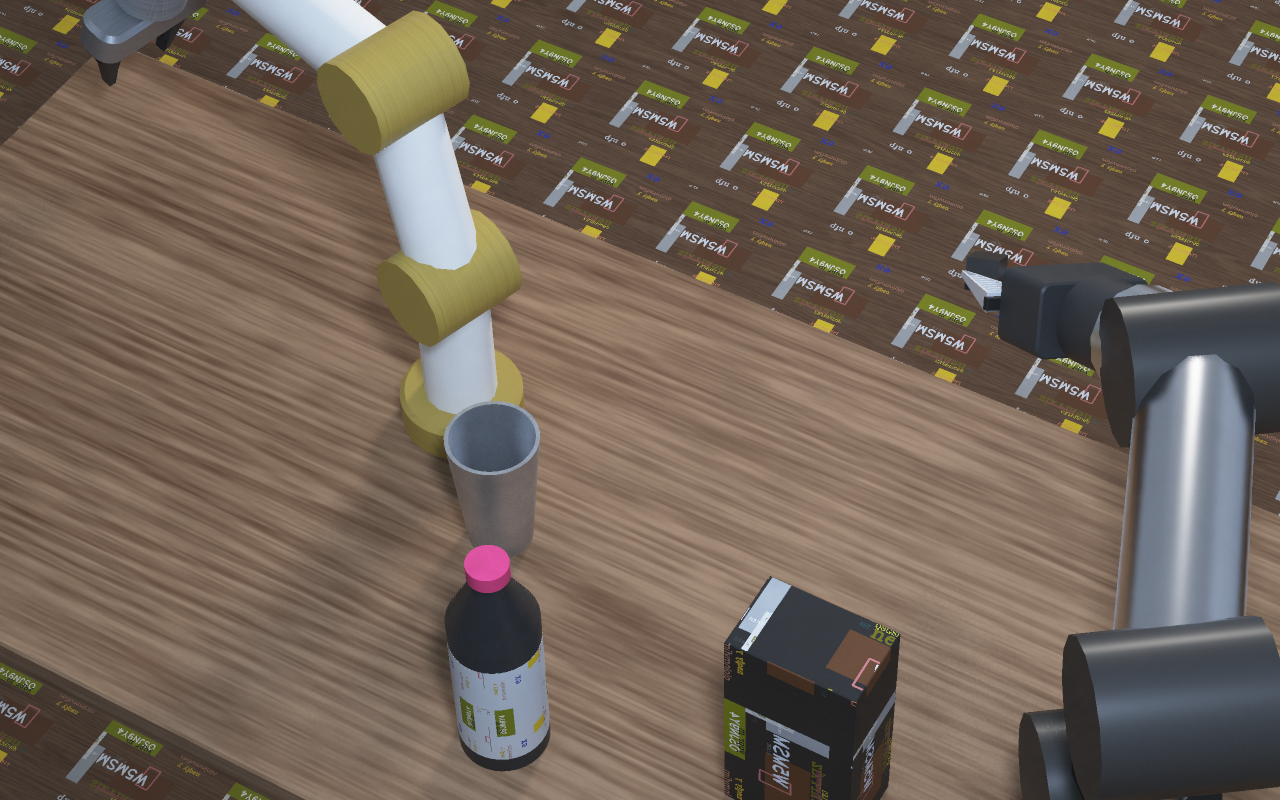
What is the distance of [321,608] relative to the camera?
208.8cm

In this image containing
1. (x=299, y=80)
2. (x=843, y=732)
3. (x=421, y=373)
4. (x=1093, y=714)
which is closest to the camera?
(x=1093, y=714)

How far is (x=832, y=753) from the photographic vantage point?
1.861 m

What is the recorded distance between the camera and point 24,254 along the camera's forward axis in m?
2.330

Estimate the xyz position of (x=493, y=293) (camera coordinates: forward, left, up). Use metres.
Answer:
(2.071, 0.107, 0.078)

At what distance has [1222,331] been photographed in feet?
5.911

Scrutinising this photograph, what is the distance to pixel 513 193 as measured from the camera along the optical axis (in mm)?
3686

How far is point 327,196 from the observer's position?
236.5cm

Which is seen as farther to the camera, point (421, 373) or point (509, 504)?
point (421, 373)

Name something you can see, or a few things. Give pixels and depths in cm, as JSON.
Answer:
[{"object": "box", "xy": [807, 700], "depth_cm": 183.2}, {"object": "bottle", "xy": [497, 665], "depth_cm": 189.4}]

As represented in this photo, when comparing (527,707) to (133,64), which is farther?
(133,64)

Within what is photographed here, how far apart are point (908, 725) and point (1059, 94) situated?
1.922 metres

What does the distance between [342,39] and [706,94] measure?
184.8cm

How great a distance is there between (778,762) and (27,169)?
0.897m

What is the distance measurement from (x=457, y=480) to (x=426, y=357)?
122 mm

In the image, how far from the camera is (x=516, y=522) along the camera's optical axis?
2080mm

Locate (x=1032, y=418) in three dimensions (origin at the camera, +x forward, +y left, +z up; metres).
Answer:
(2.190, -0.303, -0.014)

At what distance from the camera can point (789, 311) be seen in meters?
3.540
